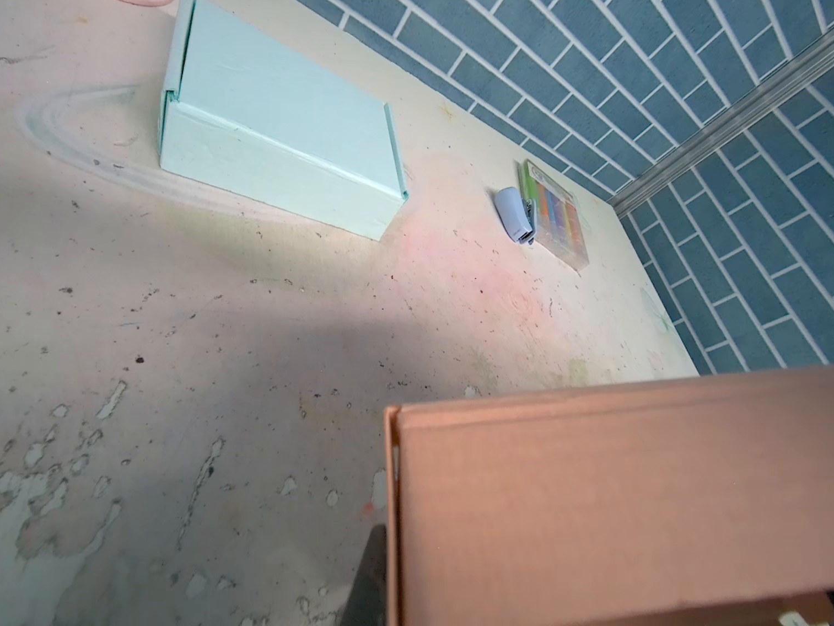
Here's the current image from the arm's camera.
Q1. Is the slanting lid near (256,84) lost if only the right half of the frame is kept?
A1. yes

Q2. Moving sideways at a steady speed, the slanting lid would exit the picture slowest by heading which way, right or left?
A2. right

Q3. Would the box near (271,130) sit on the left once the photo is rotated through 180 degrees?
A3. no

